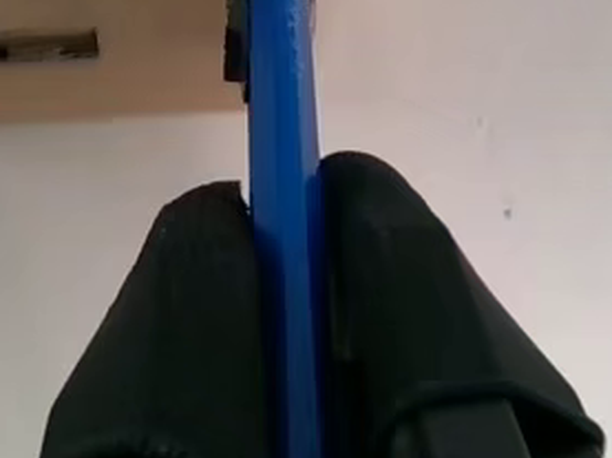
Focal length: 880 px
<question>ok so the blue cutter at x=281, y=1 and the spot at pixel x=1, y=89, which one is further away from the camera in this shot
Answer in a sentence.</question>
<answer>I think the spot at pixel x=1, y=89.</answer>
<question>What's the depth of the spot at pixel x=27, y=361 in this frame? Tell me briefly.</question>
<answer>Maybe 195 millimetres.</answer>
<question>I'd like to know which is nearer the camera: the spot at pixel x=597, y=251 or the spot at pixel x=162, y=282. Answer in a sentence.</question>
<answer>It looks like the spot at pixel x=162, y=282 is nearer.</answer>
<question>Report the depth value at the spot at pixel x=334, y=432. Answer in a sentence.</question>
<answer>That's 68 millimetres.</answer>
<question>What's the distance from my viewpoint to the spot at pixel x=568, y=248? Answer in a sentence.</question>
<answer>The spot at pixel x=568, y=248 sits about 184 millimetres away.</answer>
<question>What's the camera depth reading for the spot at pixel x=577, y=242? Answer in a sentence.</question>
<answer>That's 184 millimetres.</answer>
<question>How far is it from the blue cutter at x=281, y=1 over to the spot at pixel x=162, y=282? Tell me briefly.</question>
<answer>Best guess: 34 millimetres.</answer>
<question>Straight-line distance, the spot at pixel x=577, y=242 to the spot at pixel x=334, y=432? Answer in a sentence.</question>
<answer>It's about 128 millimetres.</answer>
